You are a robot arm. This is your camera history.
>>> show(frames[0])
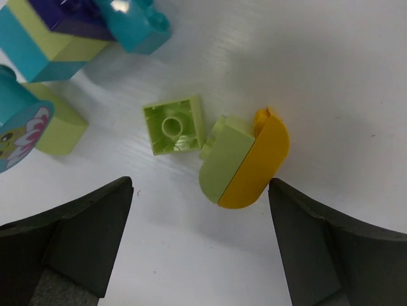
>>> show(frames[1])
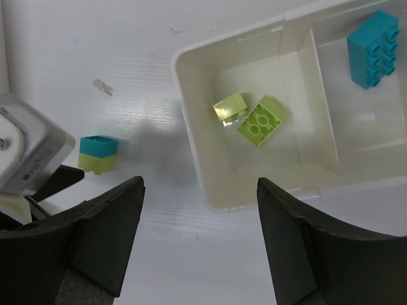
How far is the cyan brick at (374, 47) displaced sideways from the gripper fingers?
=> 137 mm to the right.
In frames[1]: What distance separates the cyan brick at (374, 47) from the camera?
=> 197 mm.
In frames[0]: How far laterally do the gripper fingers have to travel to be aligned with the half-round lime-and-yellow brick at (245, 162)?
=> 25 mm to the right.
